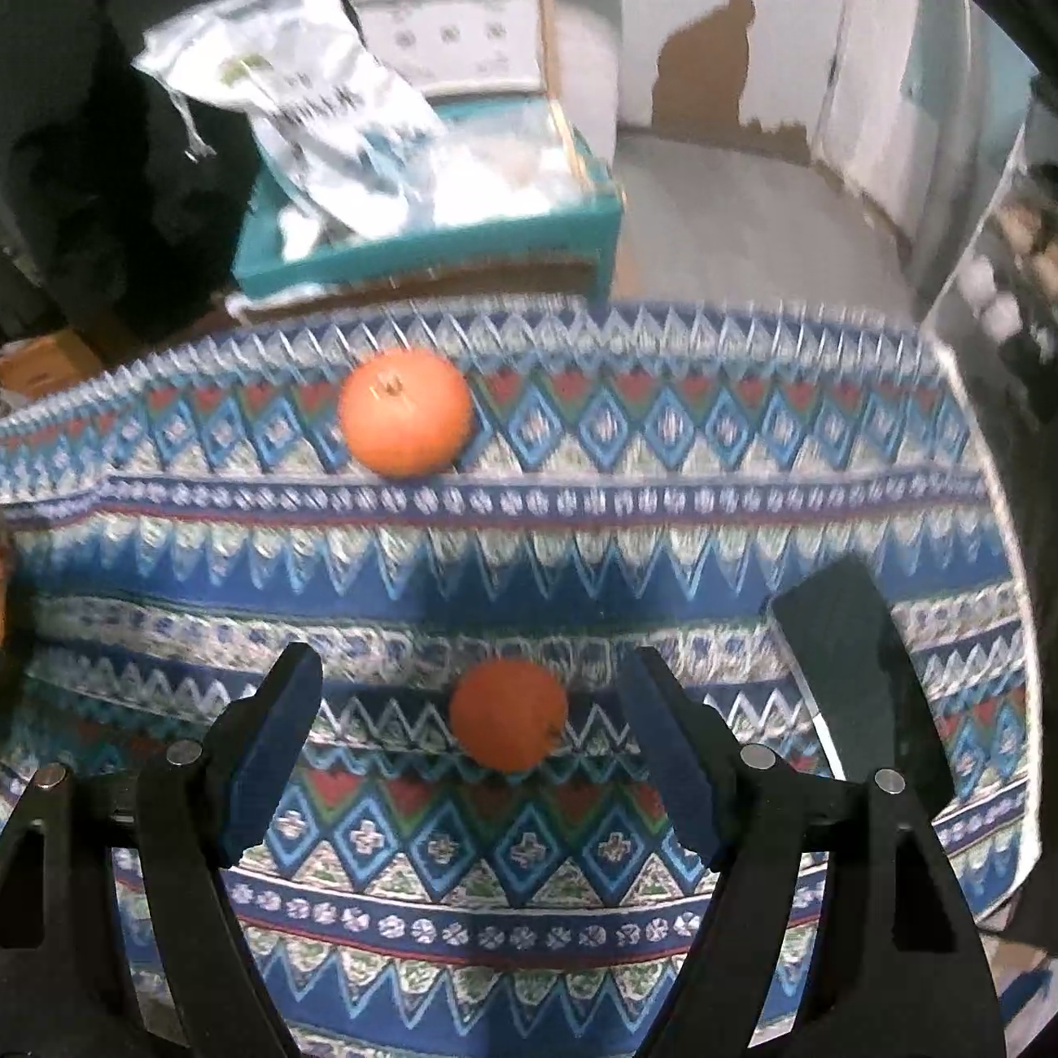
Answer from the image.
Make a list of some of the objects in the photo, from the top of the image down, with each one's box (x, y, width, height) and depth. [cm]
- white plastic bag: [410, 98, 182, 130]; 36.2 cm
- teal plastic bin: [233, 99, 390, 201]; 37.4 cm
- orange fruit: [338, 348, 136, 131]; 21.5 cm
- black smartphone: [767, 556, 188, 262]; 19.1 cm
- orange fruit: [450, 659, 117, 113]; 17.4 cm

